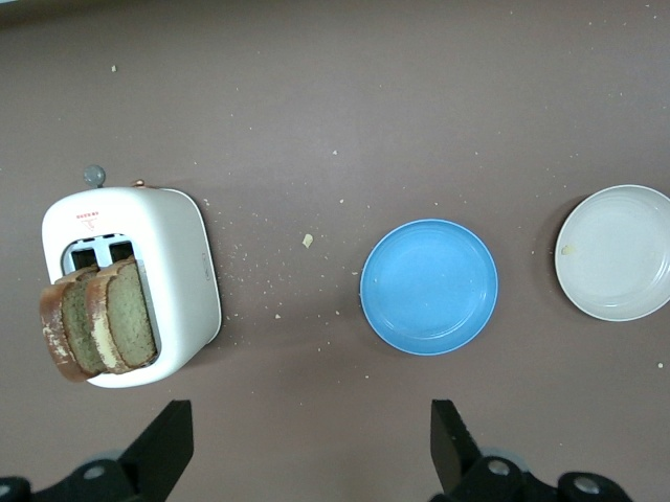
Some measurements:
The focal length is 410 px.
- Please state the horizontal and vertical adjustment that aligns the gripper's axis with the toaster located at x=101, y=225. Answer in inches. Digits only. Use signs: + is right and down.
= -9.5, -2.8
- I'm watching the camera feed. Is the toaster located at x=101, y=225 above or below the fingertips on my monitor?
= above
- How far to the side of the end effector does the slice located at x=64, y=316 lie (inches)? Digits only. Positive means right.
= -9.6
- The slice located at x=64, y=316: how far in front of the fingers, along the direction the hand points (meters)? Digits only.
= 0.206
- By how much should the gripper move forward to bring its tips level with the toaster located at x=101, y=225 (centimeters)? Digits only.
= 27.0
